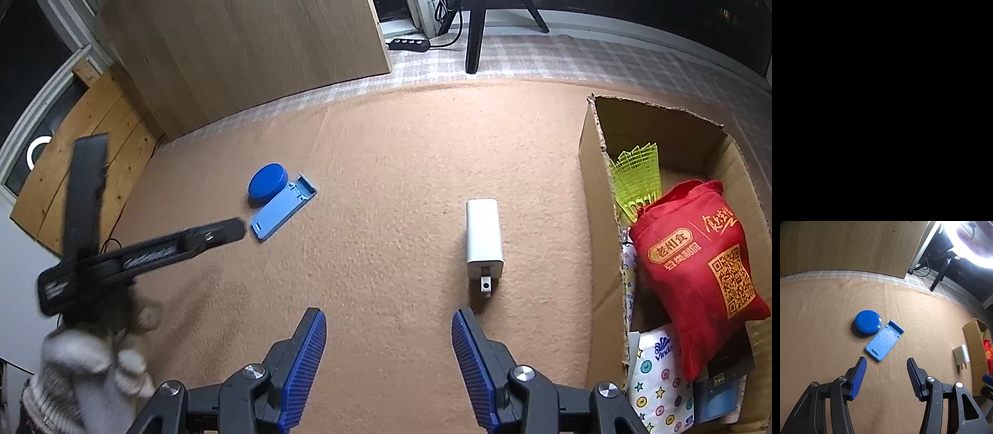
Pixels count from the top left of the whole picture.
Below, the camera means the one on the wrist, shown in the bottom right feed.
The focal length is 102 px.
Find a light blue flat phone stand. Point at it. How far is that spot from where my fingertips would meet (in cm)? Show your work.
Where the fingertips would meet: at (885, 359), depth ≈ 13.1 cm
Light blue flat phone stand: at (884, 342), depth ≈ 17.4 cm
Ahead = object depth − fingertip depth = 17.4 − 13.1 = 4.3 cm
Right of the fingertips ≈ -0.2 cm
Down from the fingertips ≈ -1.9 cm
Straight-line distance = √(ahead² + right² + down²) = √(4.3² + (-0.2)² + (-1.9)²) = 4.7 cm
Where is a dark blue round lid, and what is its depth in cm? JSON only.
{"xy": [868, 324], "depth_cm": 17.0}
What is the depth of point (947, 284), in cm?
41.9
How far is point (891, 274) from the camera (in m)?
0.276
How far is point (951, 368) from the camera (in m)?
0.196
